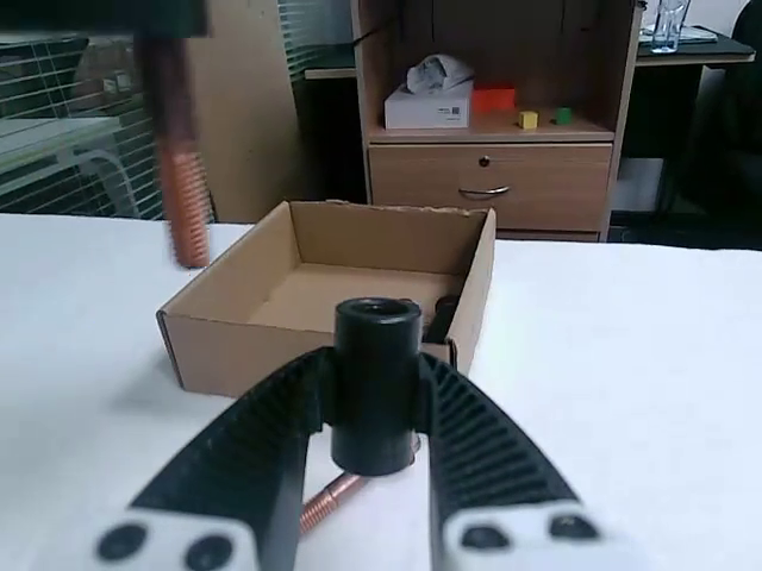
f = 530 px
[request] How long is the black sleeve @ (378, 381), measured along its longest visible side?
[1] 4cm
[2] 2cm
[reply] [1] 4cm
[request] Tell me: the copper threaded rod @ (333, 500) or the box @ (238, 328), which is nearer the camera?
[1] the box
[2] the copper threaded rod
[reply] [2] the copper threaded rod
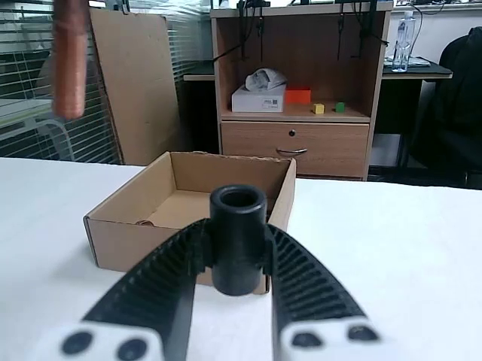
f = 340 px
[request] Tell me: the black sleeve @ (239, 239) or the box @ (178, 197), which is nearer the camera?
[1] the box
[2] the black sleeve
[reply] [2] the black sleeve
